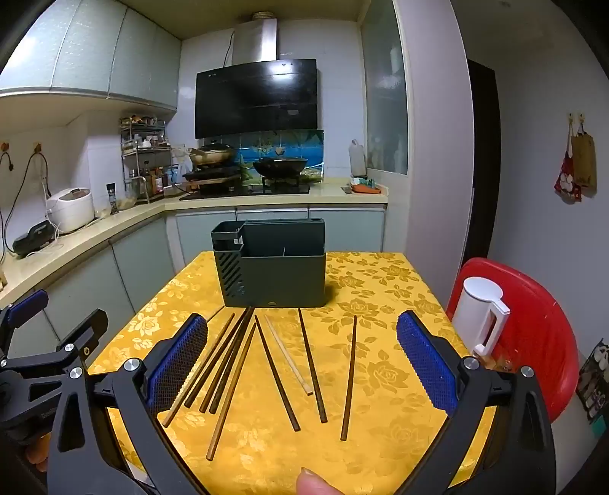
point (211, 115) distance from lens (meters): 1.32
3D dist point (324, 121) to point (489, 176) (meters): 1.46
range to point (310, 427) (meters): 0.22
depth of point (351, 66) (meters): 1.27
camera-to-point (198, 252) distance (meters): 1.23
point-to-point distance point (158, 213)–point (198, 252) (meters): 0.32
